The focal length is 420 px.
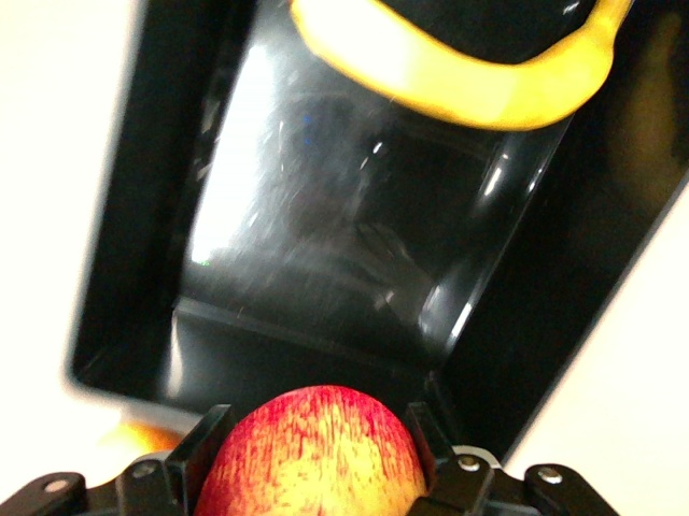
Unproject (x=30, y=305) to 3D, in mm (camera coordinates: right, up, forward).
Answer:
(-218, -30, 284)

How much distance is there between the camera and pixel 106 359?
8.75 inches

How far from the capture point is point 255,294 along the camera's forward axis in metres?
0.292

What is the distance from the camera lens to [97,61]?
238 mm

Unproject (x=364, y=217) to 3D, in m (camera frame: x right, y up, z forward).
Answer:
(0.011, 0.030, 0.278)

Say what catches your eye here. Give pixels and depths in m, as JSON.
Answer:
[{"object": "box floor", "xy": [312, 215], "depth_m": 0.275}, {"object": "apple", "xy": [312, 452], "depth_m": 0.106}]

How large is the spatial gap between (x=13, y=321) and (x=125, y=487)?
0.838ft

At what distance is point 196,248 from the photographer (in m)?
0.278

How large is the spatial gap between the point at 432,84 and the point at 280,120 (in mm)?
93

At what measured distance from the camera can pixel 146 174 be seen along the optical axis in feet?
0.680

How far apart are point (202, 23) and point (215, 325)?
183 mm

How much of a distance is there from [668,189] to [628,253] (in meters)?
0.032

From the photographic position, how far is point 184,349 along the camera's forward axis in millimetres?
255

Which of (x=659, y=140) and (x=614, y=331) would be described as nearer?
(x=659, y=140)

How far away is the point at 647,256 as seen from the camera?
0.304m

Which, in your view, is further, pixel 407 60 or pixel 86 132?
pixel 86 132

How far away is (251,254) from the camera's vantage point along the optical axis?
11.12 inches

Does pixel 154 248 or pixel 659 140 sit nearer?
pixel 659 140
